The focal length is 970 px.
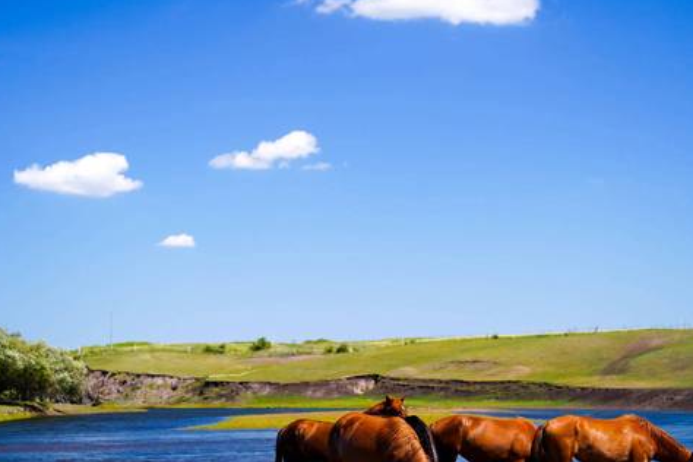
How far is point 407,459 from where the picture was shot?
18.7 m

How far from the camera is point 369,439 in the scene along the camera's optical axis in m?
19.4

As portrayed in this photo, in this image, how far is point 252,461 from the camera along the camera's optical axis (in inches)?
1690

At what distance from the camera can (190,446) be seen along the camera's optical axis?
54520mm

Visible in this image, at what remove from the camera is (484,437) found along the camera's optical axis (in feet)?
77.5

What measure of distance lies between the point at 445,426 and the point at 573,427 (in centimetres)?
324

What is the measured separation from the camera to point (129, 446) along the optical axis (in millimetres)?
55726

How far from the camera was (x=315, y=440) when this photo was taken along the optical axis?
79.7 feet

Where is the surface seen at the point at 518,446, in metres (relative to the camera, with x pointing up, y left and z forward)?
(-5.26, -4.19, 23.48)

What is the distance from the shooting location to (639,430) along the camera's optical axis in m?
23.2

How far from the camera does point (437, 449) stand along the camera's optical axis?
24.0 m

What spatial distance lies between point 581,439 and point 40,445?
141 ft

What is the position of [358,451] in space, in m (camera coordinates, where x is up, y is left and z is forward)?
(-4.44, -0.25, 19.47)

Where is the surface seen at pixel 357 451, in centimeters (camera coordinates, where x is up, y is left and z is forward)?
(-444, -22, 1950)
